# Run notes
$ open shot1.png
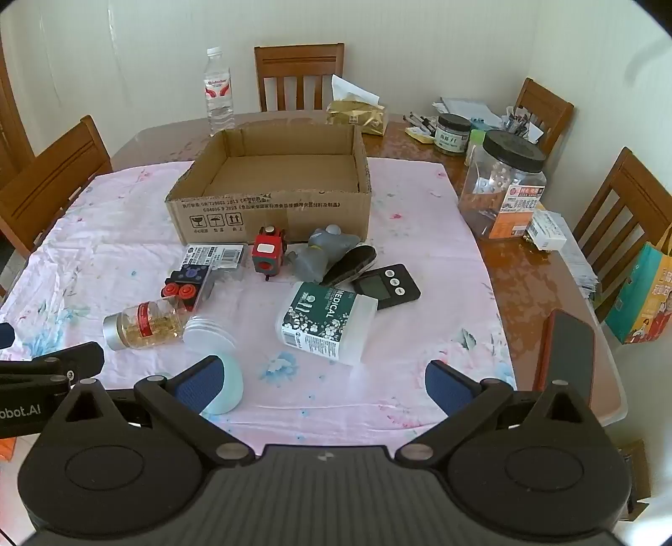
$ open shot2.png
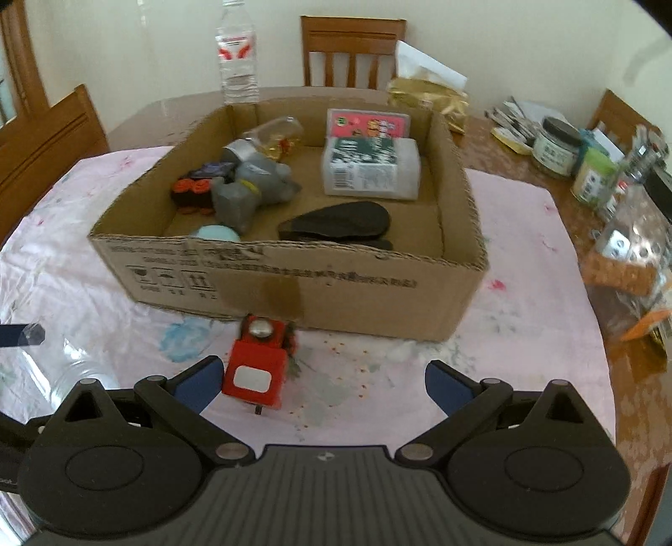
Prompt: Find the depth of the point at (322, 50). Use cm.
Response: approx. 90.7 cm

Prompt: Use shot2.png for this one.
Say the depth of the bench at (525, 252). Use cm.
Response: approx. 25.3 cm

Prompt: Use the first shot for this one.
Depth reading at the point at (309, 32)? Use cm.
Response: approx. 101.2 cm

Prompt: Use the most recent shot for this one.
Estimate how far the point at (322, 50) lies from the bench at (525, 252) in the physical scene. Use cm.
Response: approx. 108.3 cm

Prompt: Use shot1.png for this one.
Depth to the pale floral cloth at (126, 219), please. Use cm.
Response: approx. 44.1 cm

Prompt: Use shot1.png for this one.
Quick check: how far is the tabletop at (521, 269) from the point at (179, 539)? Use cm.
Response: approx. 45.7 cm

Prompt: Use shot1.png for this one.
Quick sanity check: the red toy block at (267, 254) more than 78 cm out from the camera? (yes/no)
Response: no

